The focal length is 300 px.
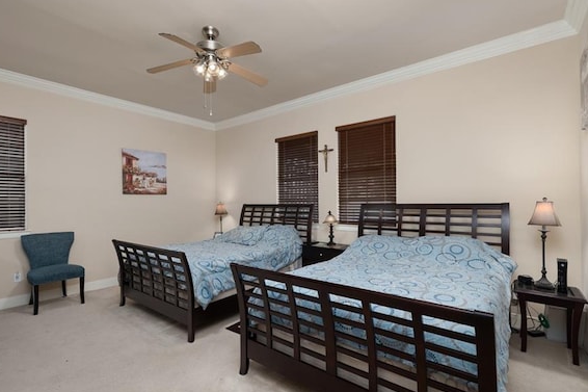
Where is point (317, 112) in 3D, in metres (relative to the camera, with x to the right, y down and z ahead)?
(0.37, -1.32, 4.82)

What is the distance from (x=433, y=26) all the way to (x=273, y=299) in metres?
2.92

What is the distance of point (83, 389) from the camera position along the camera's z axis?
6.95 feet

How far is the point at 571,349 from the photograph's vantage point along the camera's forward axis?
2562mm

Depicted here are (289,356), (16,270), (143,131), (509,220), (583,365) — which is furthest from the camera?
(143,131)

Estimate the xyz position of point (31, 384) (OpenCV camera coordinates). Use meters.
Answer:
(-1.98, 1.42, 2.17)

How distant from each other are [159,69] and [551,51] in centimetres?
380

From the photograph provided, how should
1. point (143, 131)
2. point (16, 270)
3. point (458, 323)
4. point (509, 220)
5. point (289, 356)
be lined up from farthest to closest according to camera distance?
point (143, 131), point (16, 270), point (509, 220), point (289, 356), point (458, 323)

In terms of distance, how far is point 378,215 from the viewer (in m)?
3.99

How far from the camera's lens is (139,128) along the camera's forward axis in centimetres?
510

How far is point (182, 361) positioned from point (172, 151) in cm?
402

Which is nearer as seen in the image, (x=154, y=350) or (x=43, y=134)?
(x=154, y=350)

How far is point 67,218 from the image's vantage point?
4237mm

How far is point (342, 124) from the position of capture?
453cm

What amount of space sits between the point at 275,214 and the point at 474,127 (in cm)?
310

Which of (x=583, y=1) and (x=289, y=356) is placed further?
(x=583, y=1)

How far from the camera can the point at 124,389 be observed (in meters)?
2.13

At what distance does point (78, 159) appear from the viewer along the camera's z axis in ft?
14.3

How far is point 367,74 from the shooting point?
4.05 meters

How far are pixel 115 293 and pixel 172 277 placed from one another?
191 centimetres

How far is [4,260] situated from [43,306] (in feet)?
2.45

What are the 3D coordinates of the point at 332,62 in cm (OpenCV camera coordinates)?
(47, -160, 368)

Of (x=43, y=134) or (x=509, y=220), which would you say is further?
(x=43, y=134)
